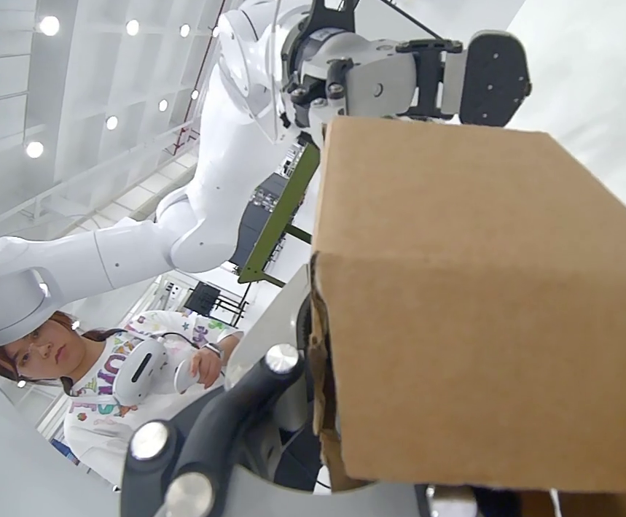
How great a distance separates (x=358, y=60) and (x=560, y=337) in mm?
214

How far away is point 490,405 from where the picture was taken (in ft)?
0.19

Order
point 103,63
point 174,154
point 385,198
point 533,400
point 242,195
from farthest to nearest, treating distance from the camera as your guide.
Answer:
point 174,154, point 103,63, point 242,195, point 385,198, point 533,400

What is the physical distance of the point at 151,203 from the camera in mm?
6024

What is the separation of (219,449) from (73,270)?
50.3cm

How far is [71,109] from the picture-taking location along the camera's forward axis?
4.55m

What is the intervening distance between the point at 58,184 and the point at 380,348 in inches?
244.38

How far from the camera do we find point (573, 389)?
0.187 feet

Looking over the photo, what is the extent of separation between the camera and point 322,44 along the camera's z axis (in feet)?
0.80

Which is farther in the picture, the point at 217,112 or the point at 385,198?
the point at 217,112

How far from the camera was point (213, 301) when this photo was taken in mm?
5147

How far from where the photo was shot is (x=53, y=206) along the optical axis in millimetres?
5115

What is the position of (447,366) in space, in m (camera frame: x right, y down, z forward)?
(0.024, 0.019, 0.060)

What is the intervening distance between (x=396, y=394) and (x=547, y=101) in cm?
36.1

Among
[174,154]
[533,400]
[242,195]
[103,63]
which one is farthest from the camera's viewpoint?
[174,154]

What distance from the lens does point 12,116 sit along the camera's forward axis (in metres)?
4.11

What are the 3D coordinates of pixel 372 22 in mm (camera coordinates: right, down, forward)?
(215, -862, 1217)

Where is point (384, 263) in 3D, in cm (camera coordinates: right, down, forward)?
(1.4, 0.1, 6.6)

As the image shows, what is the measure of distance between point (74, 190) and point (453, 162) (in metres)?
6.41

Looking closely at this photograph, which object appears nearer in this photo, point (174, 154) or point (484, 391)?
point (484, 391)

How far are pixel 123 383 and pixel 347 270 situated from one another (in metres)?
0.92

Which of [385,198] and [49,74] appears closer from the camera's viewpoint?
[385,198]

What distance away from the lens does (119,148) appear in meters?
5.74
